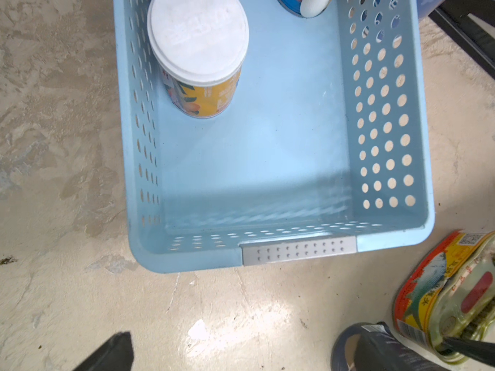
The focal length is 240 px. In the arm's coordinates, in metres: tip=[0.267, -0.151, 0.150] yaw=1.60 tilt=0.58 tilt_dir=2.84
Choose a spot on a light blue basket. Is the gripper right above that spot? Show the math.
Light blue basket: at (247, 185)
Where the gripper would land: (220, 279)
Offset right in the image: about 0.024 m
Offset up in the image: about 0.083 m
Image right, in the arm's axes = (cos(yaw), sin(yaw)) = (cos(1.60), sin(1.60)) = (-0.029, 1.000)
Image up, in the arm's axes = (-sin(yaw), cos(yaw)) = (-1.000, -0.029)
Move = offset right * image right + offset up * image up = 0.024 * (-0.029, 1.000) + 0.083 * (-1.000, -0.029) = (-0.084, 0.022) m
Target = tip + move = (0.267, -0.151) + (-0.084, 0.022) = (0.183, -0.129) m
Length of the move = sqrt((-0.084)^2 + 0.022^2) = 0.087 m
Lined up (within 0.02 m)? 0.087 >= 0.02, so no
